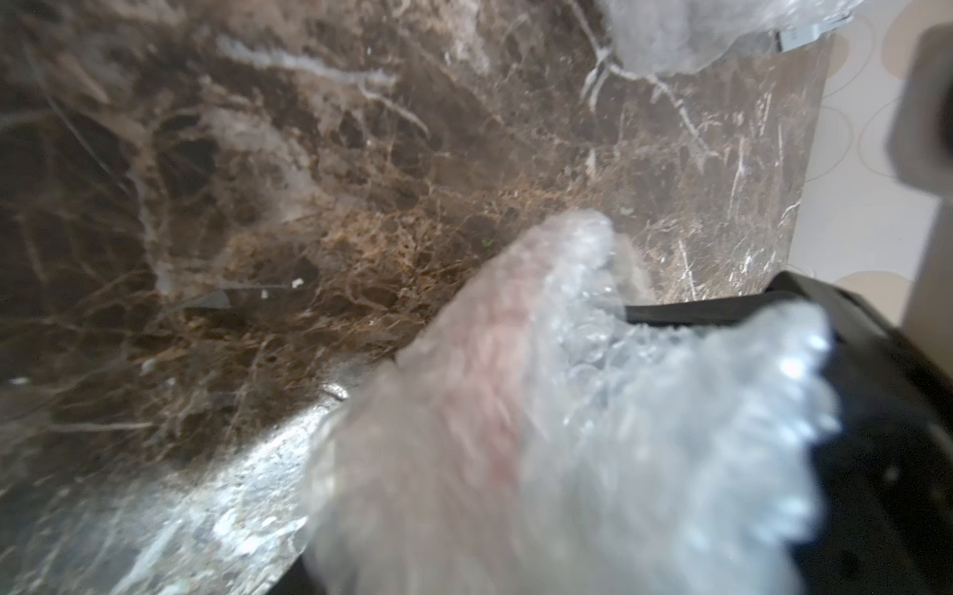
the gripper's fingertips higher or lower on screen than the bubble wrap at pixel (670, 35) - lower
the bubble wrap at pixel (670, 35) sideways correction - right by 8.6 cm
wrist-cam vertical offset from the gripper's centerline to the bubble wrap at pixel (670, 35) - up by 11.8 cm
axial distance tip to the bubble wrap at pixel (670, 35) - 11.5 cm
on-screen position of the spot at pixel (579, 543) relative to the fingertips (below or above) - below
